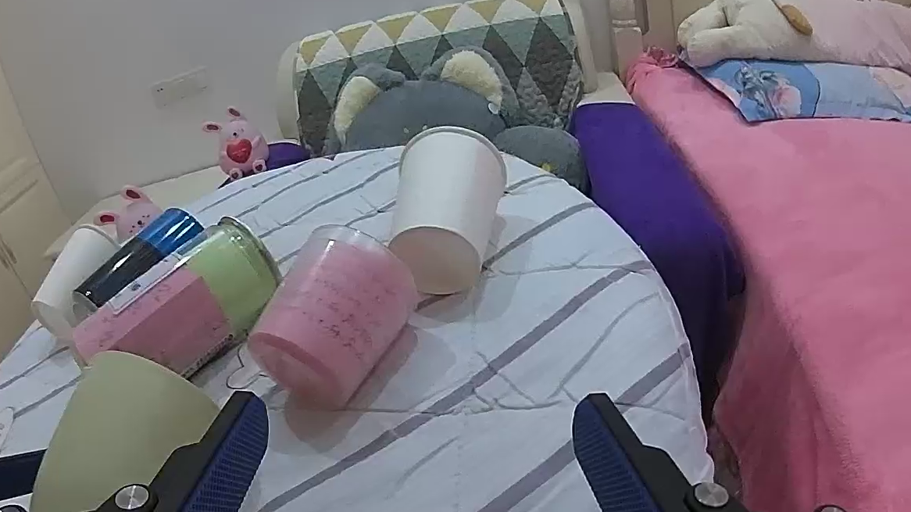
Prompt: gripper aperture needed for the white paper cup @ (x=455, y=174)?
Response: 0.055 m

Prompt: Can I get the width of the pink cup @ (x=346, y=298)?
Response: 0.057 m

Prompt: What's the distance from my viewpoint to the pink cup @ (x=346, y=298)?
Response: 0.210 m

